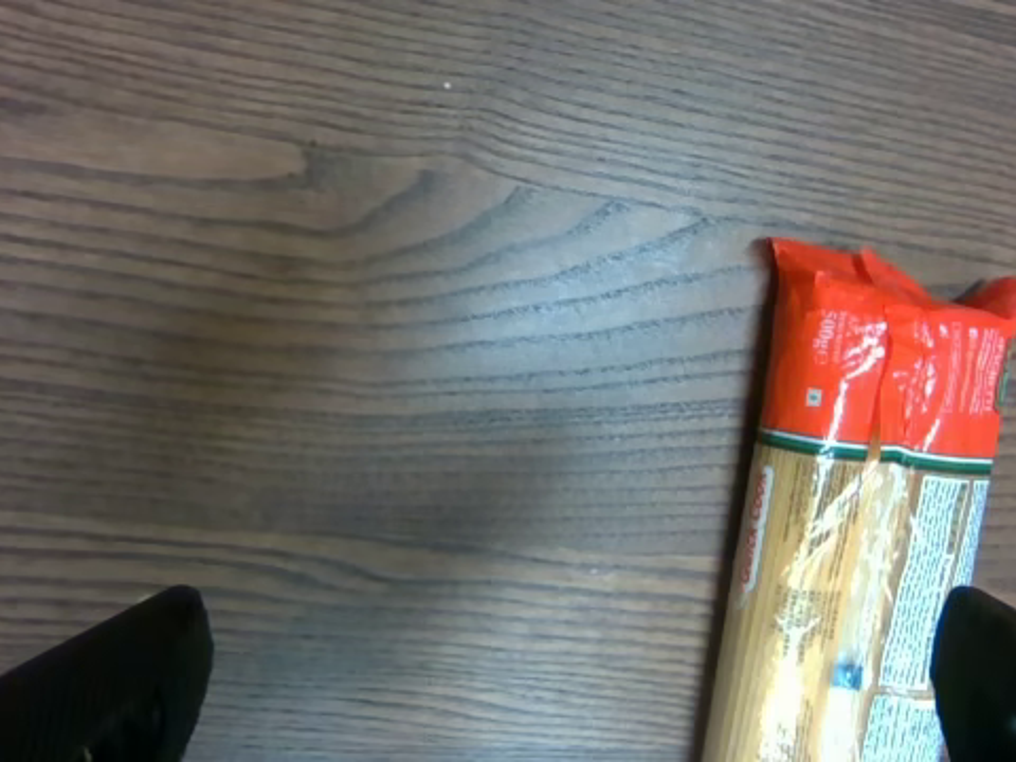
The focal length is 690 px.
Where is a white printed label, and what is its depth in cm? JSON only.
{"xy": [923, 589], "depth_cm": 22.7}
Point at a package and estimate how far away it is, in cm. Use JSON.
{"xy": [885, 377], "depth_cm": 22.0}
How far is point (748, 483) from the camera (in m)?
0.240
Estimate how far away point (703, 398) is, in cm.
24.2
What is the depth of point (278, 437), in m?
0.218
